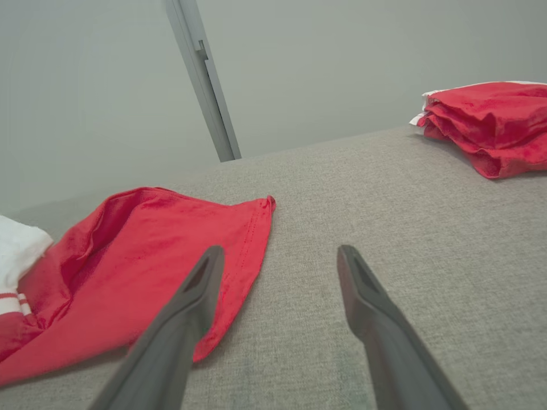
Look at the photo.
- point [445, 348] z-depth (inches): 4.8
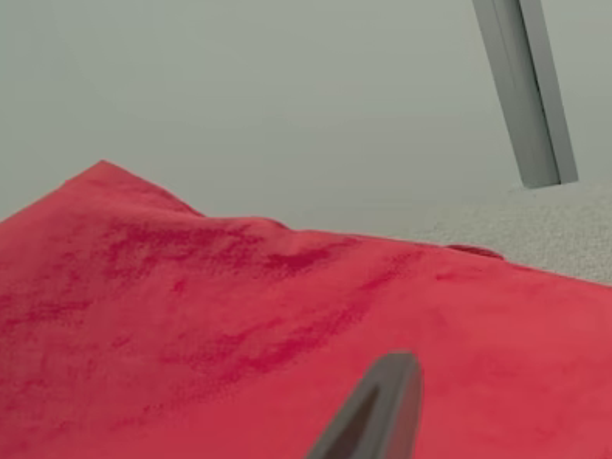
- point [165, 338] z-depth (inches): 12.2
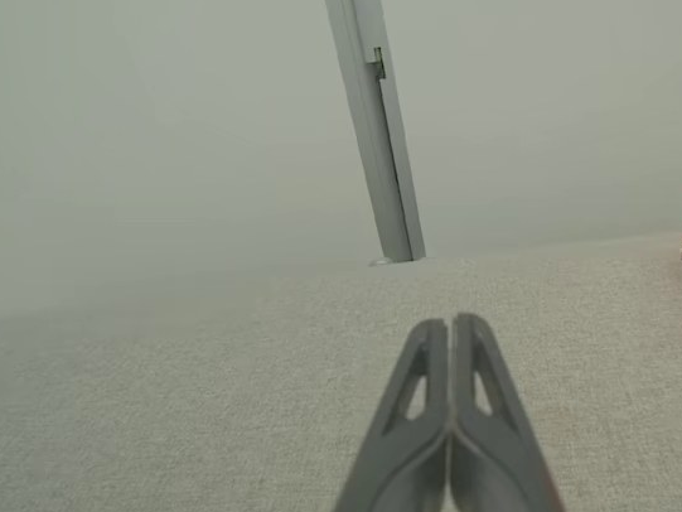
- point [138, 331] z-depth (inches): 18.4
